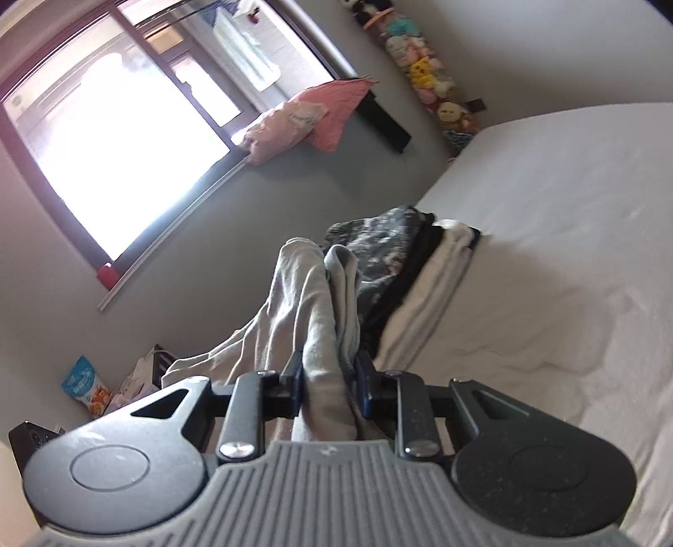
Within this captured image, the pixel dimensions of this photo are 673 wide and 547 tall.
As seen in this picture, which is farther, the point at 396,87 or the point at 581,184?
the point at 396,87

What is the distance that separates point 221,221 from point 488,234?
3.677 ft

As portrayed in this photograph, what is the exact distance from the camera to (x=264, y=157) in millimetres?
1340

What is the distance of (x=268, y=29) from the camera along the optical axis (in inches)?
88.86

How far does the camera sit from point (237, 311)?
142.6 cm

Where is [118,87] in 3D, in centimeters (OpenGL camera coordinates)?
(-110.9, 101.1, -113.4)

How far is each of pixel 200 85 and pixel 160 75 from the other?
52.58 inches

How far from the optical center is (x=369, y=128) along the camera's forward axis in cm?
163.1

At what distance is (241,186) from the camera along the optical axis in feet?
4.484

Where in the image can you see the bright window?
(114, 143)

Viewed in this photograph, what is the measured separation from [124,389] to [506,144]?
1708mm

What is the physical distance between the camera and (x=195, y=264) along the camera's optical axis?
4.298ft

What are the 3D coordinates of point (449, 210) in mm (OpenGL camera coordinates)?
(317, 188, -785)

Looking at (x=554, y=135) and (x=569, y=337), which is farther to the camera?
(x=554, y=135)

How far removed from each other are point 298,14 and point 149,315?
1862 mm

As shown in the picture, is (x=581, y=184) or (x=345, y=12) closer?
(x=581, y=184)

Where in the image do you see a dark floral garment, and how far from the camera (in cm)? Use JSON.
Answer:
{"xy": [379, 248], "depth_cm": 52.9}

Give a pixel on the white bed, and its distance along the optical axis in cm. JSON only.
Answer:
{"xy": [568, 236], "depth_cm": 45.0}

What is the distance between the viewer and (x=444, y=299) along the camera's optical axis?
0.544 meters

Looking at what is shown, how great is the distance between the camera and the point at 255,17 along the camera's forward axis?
2.262 meters
